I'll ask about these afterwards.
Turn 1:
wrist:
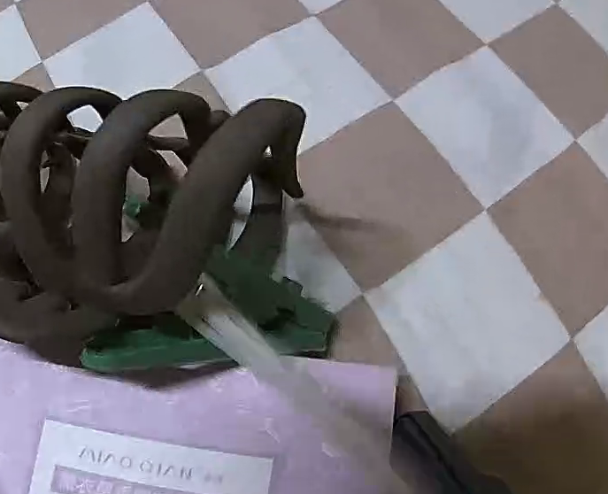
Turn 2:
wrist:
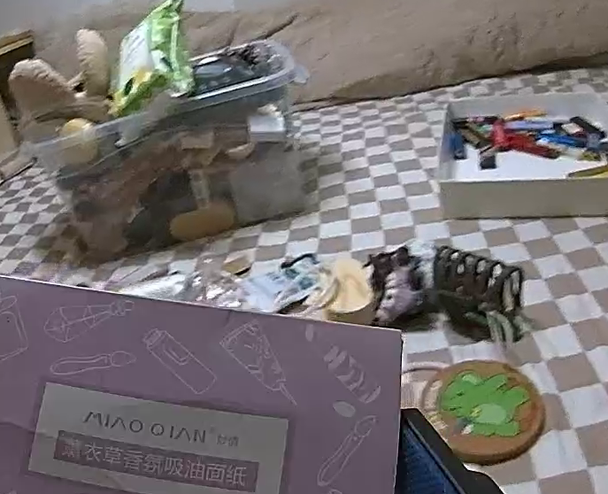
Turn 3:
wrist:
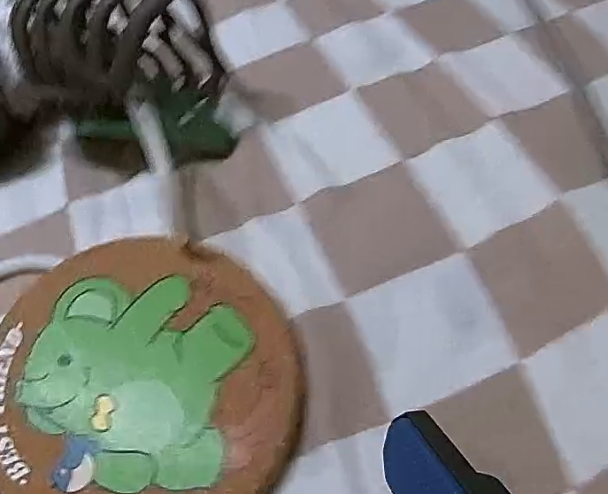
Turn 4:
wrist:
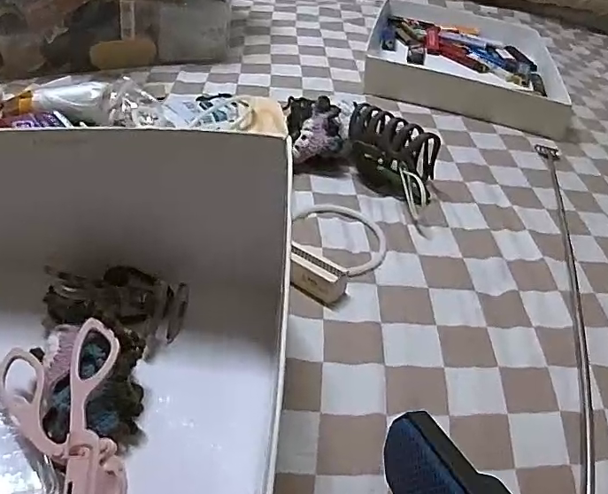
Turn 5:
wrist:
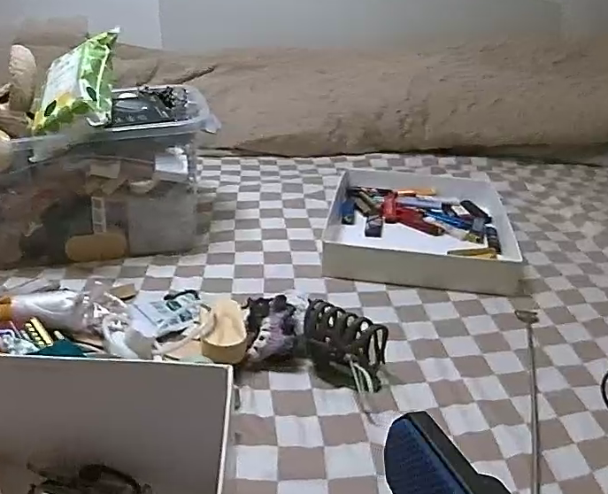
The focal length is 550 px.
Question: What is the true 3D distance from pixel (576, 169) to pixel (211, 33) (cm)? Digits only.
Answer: 99.1

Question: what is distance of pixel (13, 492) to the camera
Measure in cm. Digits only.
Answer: 33.8

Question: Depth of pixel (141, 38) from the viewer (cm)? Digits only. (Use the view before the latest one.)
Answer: 67.4

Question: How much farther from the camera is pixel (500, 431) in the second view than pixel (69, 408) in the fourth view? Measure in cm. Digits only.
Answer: 10.4

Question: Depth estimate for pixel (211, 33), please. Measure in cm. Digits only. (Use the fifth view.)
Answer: 138.6

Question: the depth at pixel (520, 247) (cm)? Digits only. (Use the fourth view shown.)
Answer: 44.5

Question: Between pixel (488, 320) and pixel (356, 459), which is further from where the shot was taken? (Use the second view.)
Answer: pixel (488, 320)

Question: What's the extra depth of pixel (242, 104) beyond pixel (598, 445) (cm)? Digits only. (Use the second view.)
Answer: 34.8

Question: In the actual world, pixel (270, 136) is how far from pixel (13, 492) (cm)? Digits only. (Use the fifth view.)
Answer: 95.0

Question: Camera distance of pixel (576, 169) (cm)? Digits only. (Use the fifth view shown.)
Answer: 115.6

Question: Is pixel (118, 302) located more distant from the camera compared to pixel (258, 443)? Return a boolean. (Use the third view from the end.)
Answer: true

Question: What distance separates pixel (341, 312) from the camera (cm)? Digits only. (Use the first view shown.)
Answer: 12.4

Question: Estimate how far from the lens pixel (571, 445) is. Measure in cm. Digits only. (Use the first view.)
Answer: 11.4

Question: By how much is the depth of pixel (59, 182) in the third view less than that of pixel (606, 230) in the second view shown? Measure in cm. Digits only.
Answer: 36.1

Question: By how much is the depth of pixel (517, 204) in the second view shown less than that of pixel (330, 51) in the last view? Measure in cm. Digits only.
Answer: 70.0

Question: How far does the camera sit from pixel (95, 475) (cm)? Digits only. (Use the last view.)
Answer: 34.1

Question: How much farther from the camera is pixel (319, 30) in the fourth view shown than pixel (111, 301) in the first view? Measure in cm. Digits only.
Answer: 73.4

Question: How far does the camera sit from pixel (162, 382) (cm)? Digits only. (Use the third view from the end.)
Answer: 14.1

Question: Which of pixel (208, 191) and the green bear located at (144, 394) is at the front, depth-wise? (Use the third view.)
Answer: green bear located at (144, 394)

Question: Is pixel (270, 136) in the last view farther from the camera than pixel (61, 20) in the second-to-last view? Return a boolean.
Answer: true

